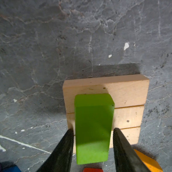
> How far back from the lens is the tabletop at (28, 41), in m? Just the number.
0.077
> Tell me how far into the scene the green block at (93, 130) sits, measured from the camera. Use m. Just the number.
0.078
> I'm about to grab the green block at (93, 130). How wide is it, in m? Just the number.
0.029
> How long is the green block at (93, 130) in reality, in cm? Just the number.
6.1
